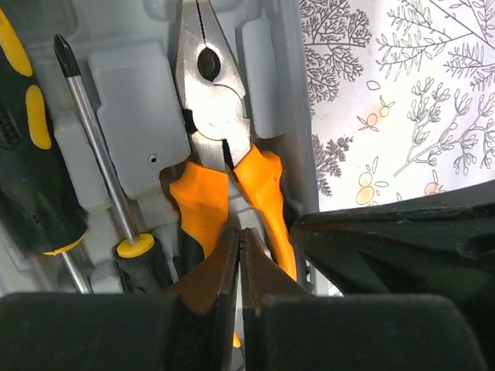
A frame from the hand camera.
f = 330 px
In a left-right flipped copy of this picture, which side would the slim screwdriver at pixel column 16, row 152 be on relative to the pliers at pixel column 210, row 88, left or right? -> right
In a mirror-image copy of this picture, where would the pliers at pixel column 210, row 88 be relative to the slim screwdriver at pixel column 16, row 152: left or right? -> left
